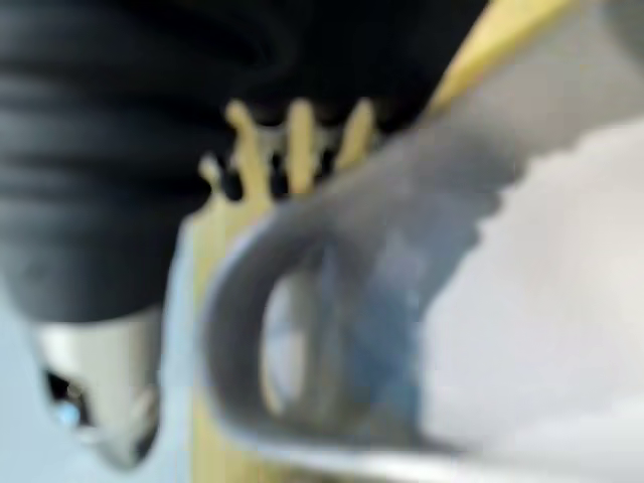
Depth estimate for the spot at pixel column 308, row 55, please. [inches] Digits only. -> 2.4
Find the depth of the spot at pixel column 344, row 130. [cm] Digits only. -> 11.5
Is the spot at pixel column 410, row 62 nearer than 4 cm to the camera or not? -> No
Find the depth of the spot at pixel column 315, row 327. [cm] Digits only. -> 14.3
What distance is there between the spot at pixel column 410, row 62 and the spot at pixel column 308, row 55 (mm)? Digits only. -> 24
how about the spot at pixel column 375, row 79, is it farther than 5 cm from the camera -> Yes
